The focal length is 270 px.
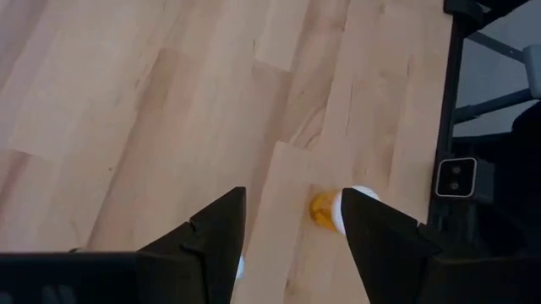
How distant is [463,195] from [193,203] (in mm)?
277

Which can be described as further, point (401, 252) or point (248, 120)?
point (248, 120)

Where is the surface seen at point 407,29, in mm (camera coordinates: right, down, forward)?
(177, -164, 356)

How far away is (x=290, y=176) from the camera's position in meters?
0.289

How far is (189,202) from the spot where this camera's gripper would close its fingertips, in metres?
0.179

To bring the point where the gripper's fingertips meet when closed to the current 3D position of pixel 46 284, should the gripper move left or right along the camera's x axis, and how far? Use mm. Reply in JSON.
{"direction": "left", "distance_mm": 39}

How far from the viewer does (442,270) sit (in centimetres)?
5.3

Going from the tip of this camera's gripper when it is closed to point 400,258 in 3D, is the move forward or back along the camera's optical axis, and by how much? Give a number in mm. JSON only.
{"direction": "back", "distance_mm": 44}

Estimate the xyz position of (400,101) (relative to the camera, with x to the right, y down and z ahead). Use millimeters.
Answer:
(158, -65, 336)

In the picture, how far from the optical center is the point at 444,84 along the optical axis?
14.04 inches

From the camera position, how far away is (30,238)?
0.228 meters

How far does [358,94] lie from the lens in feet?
1.062

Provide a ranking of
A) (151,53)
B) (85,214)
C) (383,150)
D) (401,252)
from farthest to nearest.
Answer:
(383,150) → (151,53) → (85,214) → (401,252)

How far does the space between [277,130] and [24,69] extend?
241mm

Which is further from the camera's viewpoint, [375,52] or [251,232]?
[375,52]

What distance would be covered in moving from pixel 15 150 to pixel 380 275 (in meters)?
0.301

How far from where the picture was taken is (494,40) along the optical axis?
125.1cm

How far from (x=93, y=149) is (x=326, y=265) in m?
0.254

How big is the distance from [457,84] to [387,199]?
0.193 m

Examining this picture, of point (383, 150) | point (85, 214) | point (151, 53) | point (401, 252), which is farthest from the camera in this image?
point (383, 150)

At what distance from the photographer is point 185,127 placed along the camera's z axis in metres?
0.271

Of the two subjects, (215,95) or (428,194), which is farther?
(428,194)

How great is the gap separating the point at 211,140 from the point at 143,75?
93 millimetres

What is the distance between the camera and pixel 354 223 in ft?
0.299

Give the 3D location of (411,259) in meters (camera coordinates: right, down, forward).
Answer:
(0.032, 0.024, 0.062)

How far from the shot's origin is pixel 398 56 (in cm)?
34.6

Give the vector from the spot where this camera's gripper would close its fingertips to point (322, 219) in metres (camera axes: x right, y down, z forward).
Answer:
(0.040, 0.045, 0.163)
